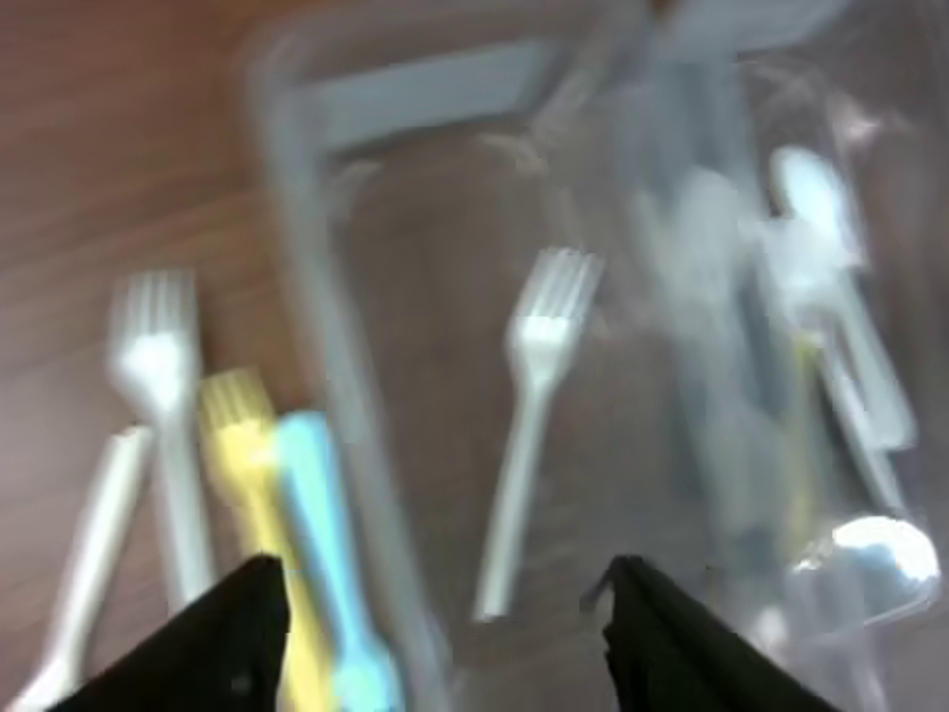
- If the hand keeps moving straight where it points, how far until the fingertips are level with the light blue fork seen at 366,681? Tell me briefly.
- Roughly 11.8 centimeters ahead of the tips.
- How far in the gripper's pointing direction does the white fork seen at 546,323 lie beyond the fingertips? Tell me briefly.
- Roughly 20.9 centimeters.
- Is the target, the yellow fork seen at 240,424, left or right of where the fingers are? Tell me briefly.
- Left, as far as I can tell.
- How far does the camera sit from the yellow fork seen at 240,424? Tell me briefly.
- Depth: 28.1 centimeters.
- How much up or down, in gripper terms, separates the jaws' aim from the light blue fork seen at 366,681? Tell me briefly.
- A correction of 17.8 centimeters down.
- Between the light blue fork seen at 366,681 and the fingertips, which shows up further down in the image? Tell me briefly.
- In the image, the light blue fork seen at 366,681 appears further down.
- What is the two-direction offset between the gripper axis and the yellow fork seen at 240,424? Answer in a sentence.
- The gripper should go 9.3 centimeters left and 7.8 centimeters down.
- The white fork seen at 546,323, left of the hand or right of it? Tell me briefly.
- Right, I think.
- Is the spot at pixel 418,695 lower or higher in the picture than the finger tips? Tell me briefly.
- The spot at pixel 418,695 is lower in the picture.
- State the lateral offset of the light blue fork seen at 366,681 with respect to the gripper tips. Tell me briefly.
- Should be 3.7 centimeters left.
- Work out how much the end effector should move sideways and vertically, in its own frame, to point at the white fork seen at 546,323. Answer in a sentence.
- To line the gripper up with the white fork seen at 546,323 in its own frame, it should move 4.4 centimeters right and 4.7 centimeters down.
